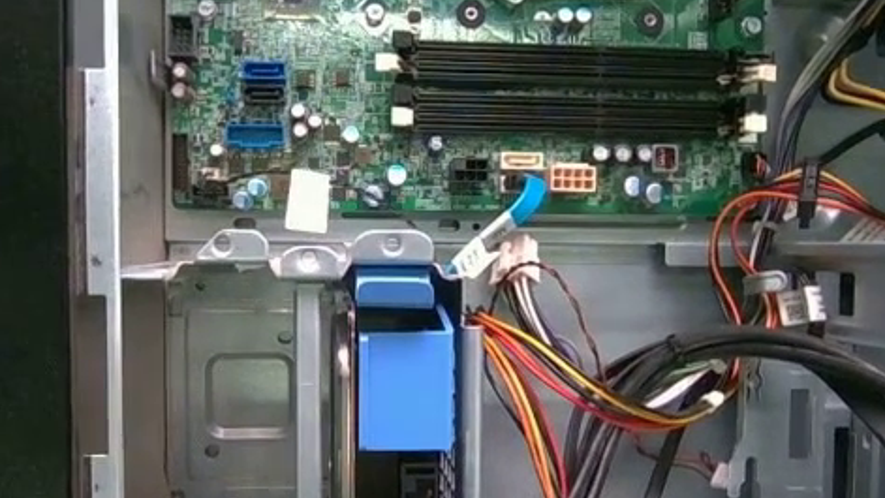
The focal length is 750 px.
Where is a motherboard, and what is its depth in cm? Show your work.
Location: (429, 10)
Edges: (170, 17), (763, 17)
Apparent span = 763 - 170 = 593 px
Physical span ≈ 24.5 cm
Depth = focal length × physical span / apparent span = 750 × 24.5 / 593 = 31.0 cm
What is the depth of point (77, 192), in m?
0.145
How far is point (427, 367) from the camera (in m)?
0.165
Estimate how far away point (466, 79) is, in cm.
29.8
